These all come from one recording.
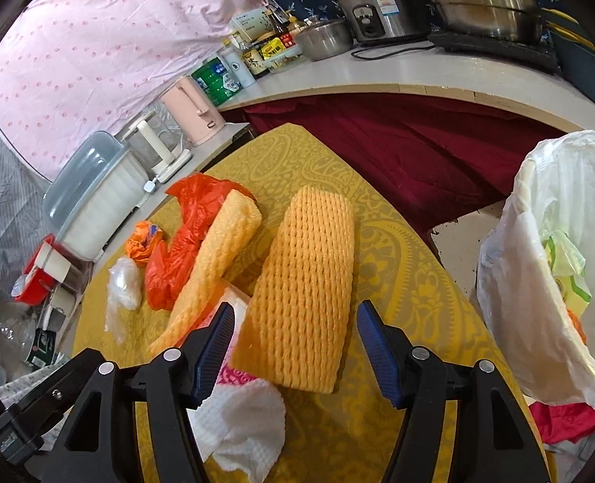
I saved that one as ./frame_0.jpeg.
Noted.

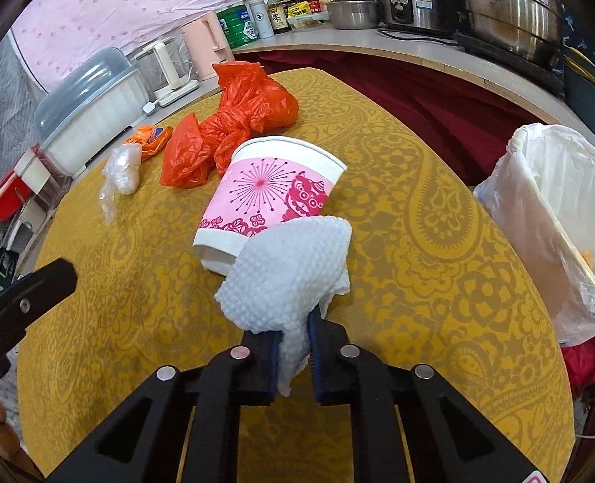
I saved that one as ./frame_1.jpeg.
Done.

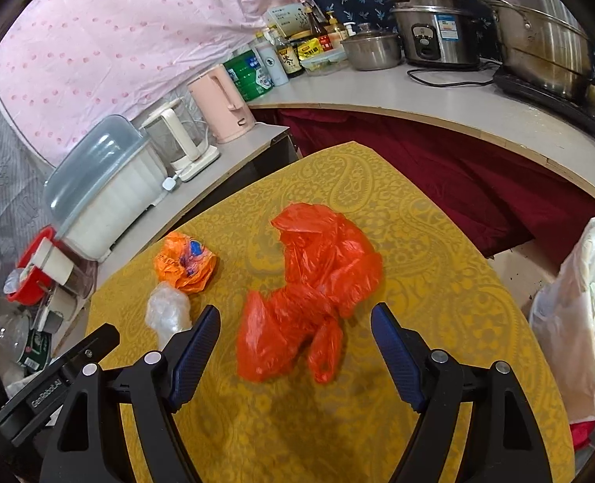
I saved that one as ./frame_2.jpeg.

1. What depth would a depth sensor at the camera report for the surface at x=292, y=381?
That's 18.3 cm.
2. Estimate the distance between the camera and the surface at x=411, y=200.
Somewhere near 26.1 cm.
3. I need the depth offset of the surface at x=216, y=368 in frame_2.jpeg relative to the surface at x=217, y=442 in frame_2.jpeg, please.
It's 5.4 cm farther away.
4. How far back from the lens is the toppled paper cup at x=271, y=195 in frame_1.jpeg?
The toppled paper cup at x=271, y=195 in frame_1.jpeg sits about 13.2 cm away.
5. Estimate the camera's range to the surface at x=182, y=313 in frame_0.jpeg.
Roughly 13.8 cm from the viewpoint.
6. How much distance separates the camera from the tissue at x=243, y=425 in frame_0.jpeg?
10.9 cm or so.
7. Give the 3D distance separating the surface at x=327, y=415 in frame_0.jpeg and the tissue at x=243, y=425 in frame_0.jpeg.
Roughly 5.0 cm in a straight line.
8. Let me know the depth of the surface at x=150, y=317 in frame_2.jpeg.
Roughly 23.6 cm.
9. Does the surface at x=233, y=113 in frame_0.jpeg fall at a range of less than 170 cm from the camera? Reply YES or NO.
YES
